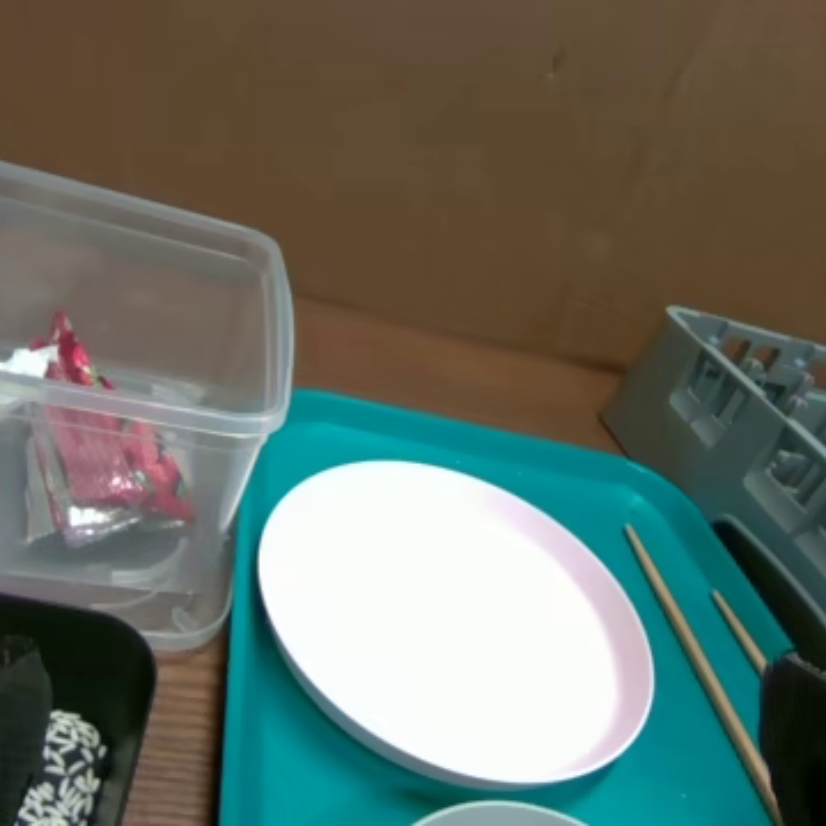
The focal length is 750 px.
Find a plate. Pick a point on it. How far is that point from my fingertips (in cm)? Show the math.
Where the fingertips would meet: pixel (402, 678), depth ≈ 9.5 cm
Plate: pixel (455, 620), depth ≈ 34.8 cm
Forward = object depth - fingertip depth = 34.8 - 9.5 = 25.3 cm
Right of the fingertips ≈ 2.2 cm
Down from the fingertips ≈ 6.2 cm
Distance = √(forward² + right² + down²) = √(25.3² + 2.2² + 6.2²) = 26.1 cm
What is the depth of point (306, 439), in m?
0.44
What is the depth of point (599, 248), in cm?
64.0
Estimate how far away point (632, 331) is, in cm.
69.2
